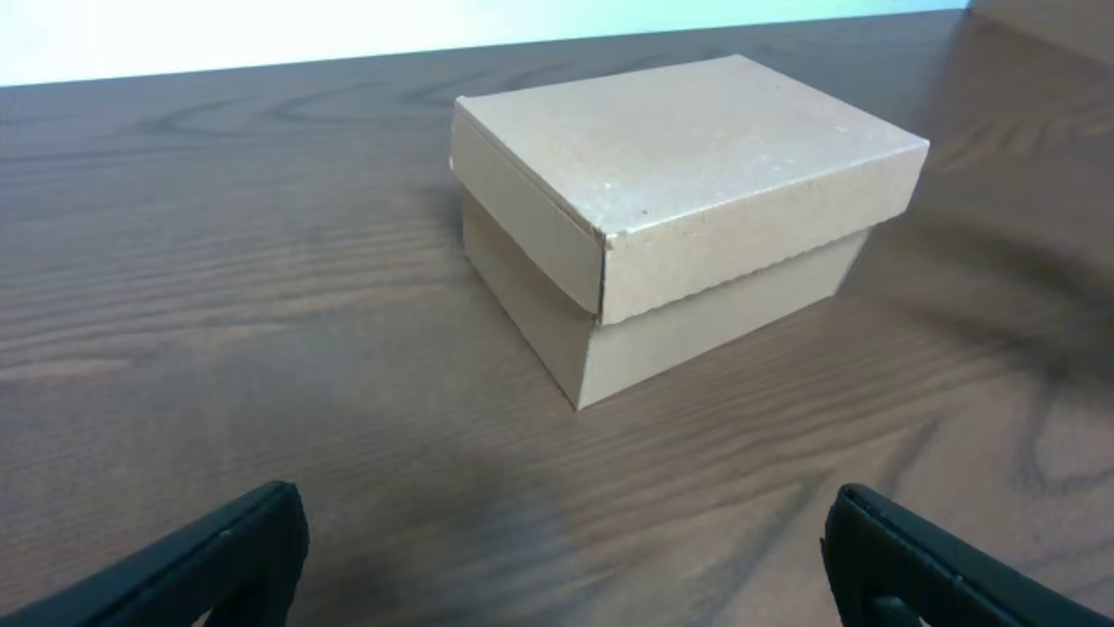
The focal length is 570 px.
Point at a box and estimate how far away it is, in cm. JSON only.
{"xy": [683, 188], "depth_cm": 22.5}
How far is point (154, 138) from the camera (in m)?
0.415
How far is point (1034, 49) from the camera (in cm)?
75.1
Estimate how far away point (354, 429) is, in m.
0.257
